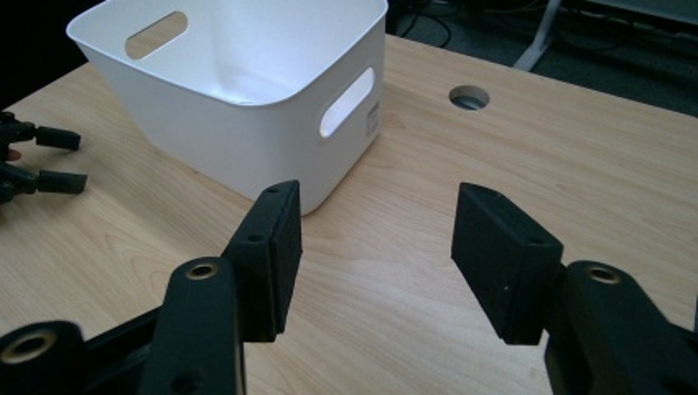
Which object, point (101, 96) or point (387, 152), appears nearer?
point (387, 152)

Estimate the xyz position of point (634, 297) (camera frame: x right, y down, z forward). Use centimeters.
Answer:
(5.0, 1.7, 6.1)

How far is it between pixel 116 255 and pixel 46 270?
0.06 m

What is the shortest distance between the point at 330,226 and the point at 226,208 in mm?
112

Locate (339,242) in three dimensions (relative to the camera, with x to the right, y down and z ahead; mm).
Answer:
(-8, 43, 335)

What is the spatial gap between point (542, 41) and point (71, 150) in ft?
5.59

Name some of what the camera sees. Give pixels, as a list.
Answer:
- cut-out handle (346,99)

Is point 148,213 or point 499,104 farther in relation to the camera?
point 499,104

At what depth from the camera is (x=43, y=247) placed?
0.35 m

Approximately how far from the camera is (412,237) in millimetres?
333

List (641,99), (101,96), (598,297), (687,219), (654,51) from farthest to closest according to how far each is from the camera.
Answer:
(654,51)
(641,99)
(101,96)
(687,219)
(598,297)

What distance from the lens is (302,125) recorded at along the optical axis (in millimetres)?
260

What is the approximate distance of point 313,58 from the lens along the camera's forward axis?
0.41 metres

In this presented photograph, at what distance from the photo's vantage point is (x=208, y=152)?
0.33m

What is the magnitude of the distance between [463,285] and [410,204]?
0.304 ft

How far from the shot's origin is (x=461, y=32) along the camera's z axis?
173.6cm

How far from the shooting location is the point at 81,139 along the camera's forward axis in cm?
45.0

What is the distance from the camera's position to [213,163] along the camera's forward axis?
1.120 feet
